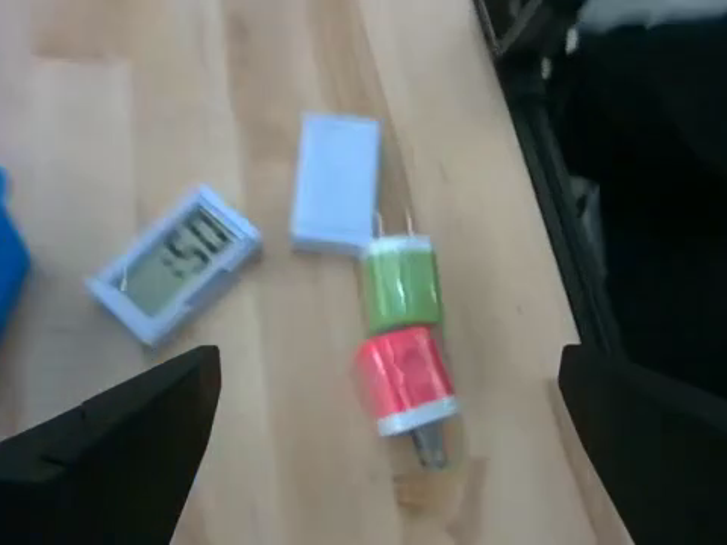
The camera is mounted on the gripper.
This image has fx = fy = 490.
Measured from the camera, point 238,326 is 20.0 centimetres away.
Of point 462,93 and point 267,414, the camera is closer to point 267,414.
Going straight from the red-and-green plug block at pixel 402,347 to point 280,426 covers 5.8 centimetres.
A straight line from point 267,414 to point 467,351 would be 8.8 centimetres long.
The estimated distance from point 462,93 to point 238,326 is 16.4 centimetres.
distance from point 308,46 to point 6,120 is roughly 14.3 centimetres
